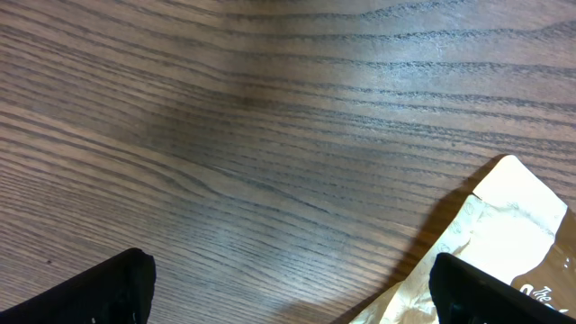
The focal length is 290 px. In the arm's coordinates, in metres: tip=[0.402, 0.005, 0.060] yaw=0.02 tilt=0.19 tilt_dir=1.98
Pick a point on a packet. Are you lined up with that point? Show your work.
Packet: pixel (499, 234)
Where the gripper would land: (296, 191)
Error right in the image ≈ 0.111 m
Error up in the image ≈ -0.020 m
Image right, in the arm's axes = (cos(yaw), sin(yaw)) = (cos(0.02), sin(0.02)) = (1.000, 0.020)
Image up, in the arm's axes = (-sin(yaw), cos(yaw)) = (-0.020, 1.000)
Move = error right * image right + error up * image up = 0.111 * (1.000, 0.020) + (-0.020) * (-0.020, 1.000) = (0.111, -0.018) m
Target = tip + move = (0.402, 0.005) + (0.111, -0.018) = (0.513, -0.013) m
Length of the move = sqrt(0.111^2 + (-0.018)^2) = 0.112 m
Lined up (within 0.02 m)? 0.112 >= 0.02, so no
